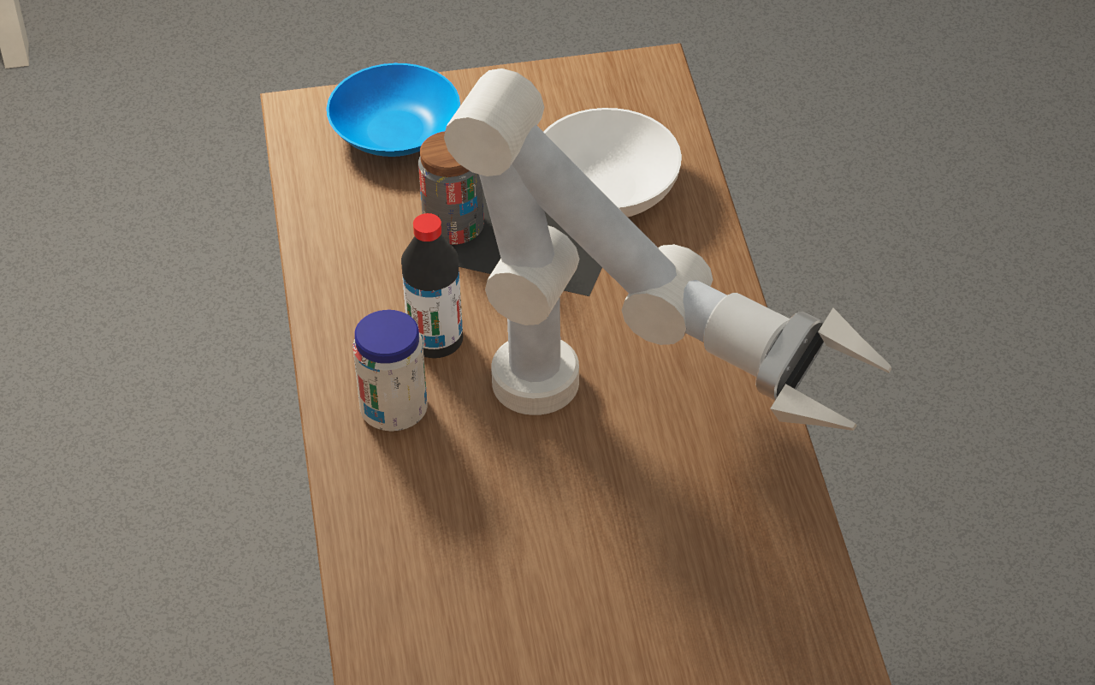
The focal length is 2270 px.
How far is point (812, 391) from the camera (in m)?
3.68
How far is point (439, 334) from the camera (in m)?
2.52
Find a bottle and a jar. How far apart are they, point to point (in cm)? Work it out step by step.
Bottle: at (433, 288), depth ≈ 246.1 cm
Jar: at (450, 192), depth ≈ 259.7 cm
Gap across the image ≈ 11.3 cm
Depth gap = 259.7 − 246.1 = 13.6 cm
Total distance = √(gap across the image² + depth gap²) = √(11.3² + 13.6²) = 17.7 cm
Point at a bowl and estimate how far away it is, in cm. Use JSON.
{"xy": [620, 154], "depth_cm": 275.6}
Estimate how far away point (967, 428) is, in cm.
362.3
